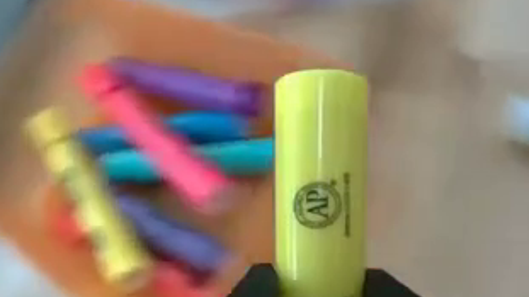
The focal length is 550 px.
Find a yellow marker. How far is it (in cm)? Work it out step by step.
Pixel: (318, 95)
Endpoints: (281, 283), (361, 283)
Size in pixels = 361 − 281 = 80 px
Real size ≈ 1.4 cm
Distance from the camera = focal length × real size ÷ size in pixels = 550 × 1.4 ÷ 80 = 9.6 cm
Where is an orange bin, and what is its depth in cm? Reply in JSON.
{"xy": [89, 24], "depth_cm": 30.7}
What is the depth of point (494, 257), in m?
0.220
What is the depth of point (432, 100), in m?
0.256
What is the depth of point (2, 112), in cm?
29.7
